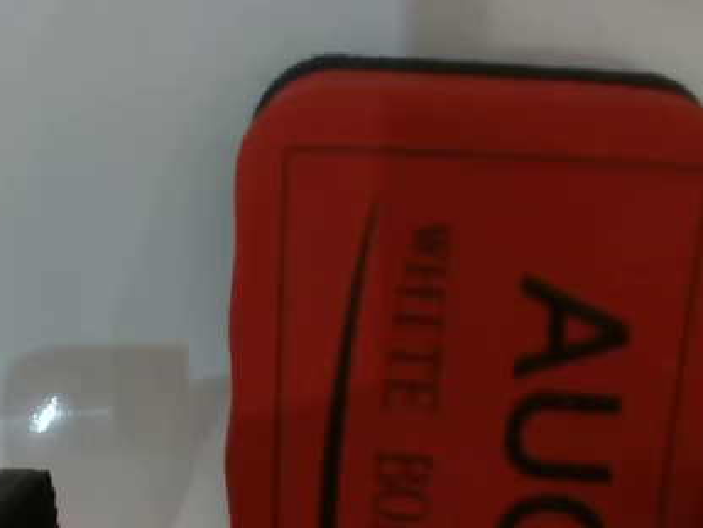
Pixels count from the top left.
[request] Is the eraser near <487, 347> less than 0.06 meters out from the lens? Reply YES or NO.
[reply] NO
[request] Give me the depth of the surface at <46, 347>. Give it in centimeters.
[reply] around 13.0 centimeters
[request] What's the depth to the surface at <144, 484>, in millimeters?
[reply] around 136 millimeters
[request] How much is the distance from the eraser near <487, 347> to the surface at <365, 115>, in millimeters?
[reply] around 28 millimeters
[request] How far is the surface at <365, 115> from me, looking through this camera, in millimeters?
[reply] around 103 millimeters
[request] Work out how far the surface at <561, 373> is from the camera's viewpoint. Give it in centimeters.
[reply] around 11.0 centimeters
